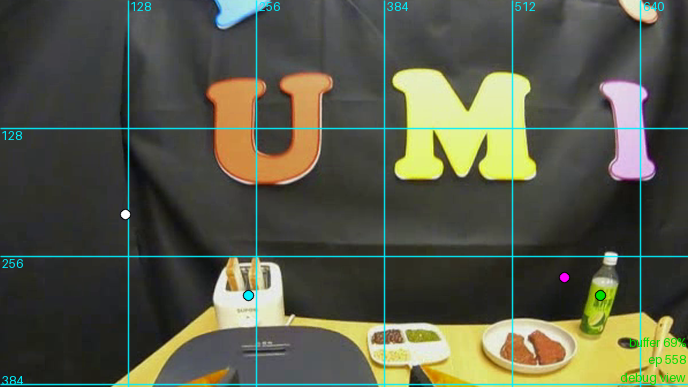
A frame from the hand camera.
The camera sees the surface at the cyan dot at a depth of 55 cm.
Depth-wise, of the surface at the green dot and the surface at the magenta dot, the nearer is the surface at the green dot.
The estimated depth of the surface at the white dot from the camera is 83 cm.
